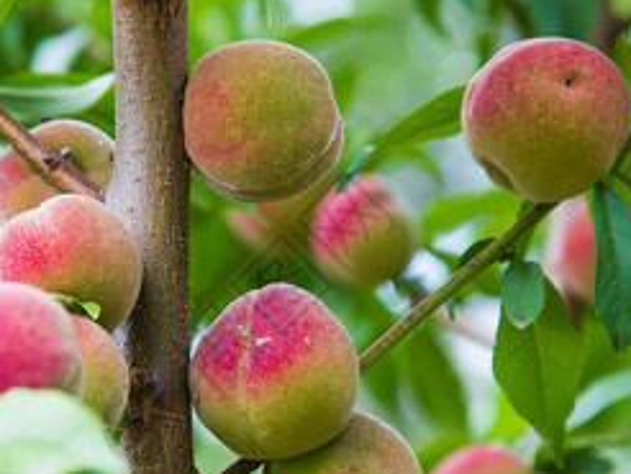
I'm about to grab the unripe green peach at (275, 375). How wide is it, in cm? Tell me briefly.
Roughly 5.6 centimeters.

